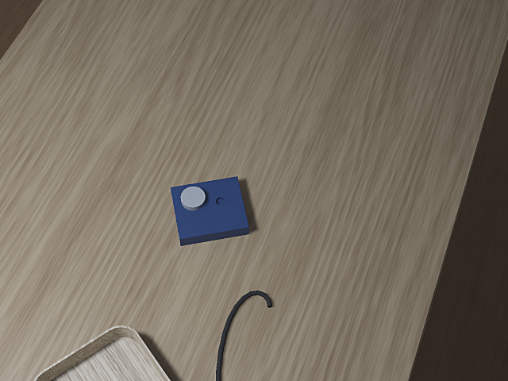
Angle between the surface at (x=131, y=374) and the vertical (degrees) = 90°
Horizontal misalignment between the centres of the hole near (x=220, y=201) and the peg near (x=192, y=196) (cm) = 3.0 centimetres
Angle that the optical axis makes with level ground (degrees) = 58°
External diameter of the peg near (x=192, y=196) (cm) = 2.7 centimetres
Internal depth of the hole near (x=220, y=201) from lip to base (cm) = 0.4 centimetres
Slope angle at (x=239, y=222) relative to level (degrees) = 0°
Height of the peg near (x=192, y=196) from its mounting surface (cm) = 0.7 centimetres
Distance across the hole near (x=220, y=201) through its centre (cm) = 1.0 centimetres
